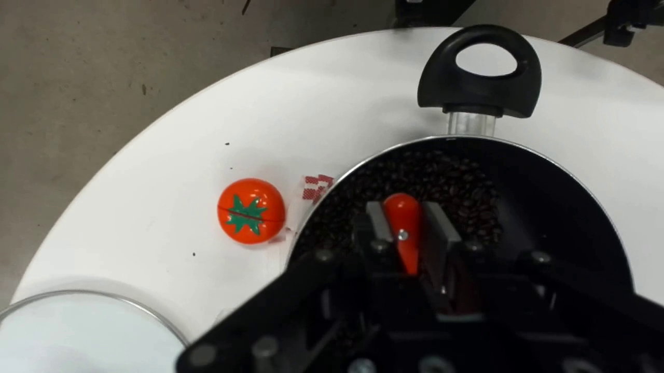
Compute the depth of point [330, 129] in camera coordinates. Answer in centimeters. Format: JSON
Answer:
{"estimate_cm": 35.6}
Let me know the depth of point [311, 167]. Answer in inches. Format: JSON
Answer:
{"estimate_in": 14.2}
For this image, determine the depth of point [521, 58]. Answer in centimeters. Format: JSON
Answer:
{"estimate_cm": 25.4}
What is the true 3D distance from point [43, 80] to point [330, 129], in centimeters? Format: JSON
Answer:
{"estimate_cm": 108.7}
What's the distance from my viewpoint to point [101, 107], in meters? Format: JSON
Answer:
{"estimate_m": 1.067}
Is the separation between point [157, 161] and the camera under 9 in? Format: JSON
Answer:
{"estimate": false}
